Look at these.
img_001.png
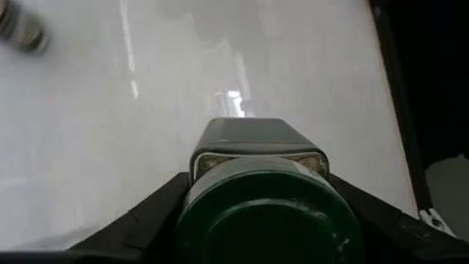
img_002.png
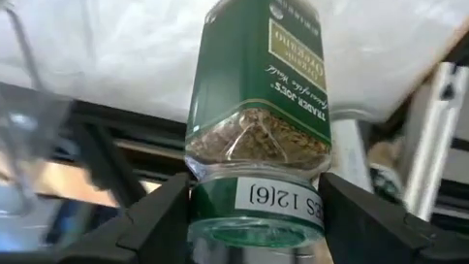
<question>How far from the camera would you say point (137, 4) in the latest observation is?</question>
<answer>0.180 m</answer>
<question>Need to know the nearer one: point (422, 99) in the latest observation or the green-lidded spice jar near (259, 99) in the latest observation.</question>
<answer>the green-lidded spice jar near (259, 99) in the latest observation</answer>
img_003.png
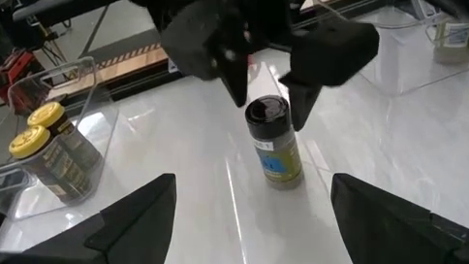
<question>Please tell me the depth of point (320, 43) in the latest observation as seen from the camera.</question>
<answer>0.195 m</answer>
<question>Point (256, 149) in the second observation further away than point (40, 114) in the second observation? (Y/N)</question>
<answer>N</answer>
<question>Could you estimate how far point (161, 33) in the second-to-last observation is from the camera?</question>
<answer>0.194 m</answer>
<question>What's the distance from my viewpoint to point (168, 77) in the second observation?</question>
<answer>0.221 m</answer>
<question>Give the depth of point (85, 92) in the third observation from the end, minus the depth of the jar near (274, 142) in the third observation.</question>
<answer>0.070 m</answer>
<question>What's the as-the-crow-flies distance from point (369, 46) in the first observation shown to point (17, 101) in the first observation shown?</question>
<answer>0.440 m</answer>
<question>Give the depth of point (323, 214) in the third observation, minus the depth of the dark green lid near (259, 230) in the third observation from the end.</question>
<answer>0.251 m</answer>
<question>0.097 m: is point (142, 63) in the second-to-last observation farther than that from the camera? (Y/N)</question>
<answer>Y</answer>
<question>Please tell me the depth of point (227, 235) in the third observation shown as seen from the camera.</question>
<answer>0.333 m</answer>
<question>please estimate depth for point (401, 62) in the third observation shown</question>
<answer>0.460 m</answer>
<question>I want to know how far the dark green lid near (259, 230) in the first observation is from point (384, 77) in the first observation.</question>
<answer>0.394 m</answer>
